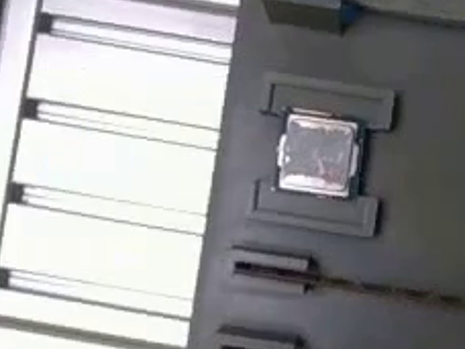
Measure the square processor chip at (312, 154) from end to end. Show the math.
Actual size ≈ 3.6 cm
Edges: (278, 149), (360, 161)
Size in the image = sqrt((360 - 278)^2 + (161 - 149)^2) = 83 px
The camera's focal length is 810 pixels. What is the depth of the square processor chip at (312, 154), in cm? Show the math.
Distance = focal length * actual size / size in the image = 810 * 3.6 / 83 = 35.1 cm
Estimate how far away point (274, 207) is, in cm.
35.1
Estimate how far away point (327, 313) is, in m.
0.357
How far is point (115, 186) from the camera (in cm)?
36.7
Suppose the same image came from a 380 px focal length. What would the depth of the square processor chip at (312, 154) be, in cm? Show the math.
Distance = focal length * actual size / size in the image = 380 * 3.6 / 83 = 16.5 cm
